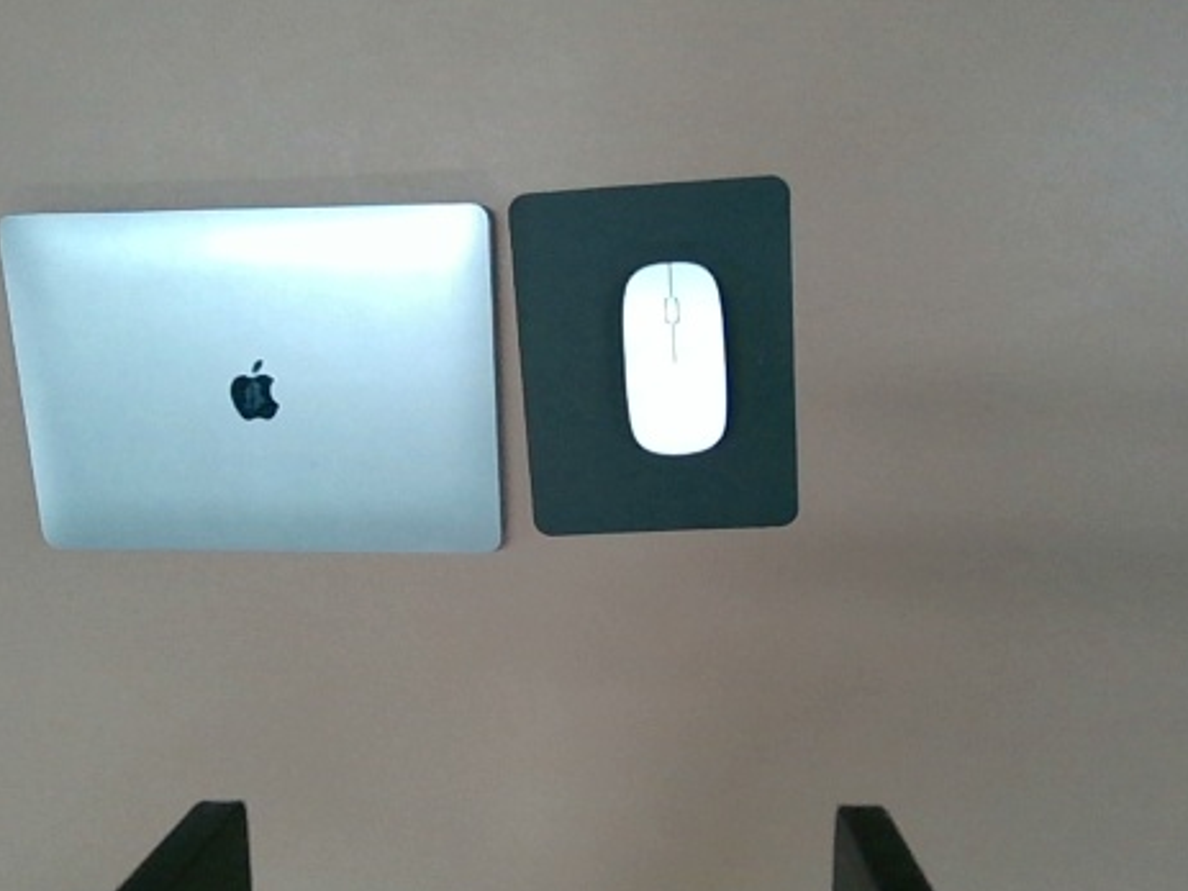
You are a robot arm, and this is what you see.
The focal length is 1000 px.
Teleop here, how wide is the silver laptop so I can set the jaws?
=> About 8.2 inches.
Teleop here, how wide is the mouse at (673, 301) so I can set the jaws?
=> About 2.3 inches.
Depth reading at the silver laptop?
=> Roughly 24.1 inches from the viewpoint.
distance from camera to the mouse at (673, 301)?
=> It's 22.6 inches away.
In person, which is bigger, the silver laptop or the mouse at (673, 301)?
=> I think the silver laptop.
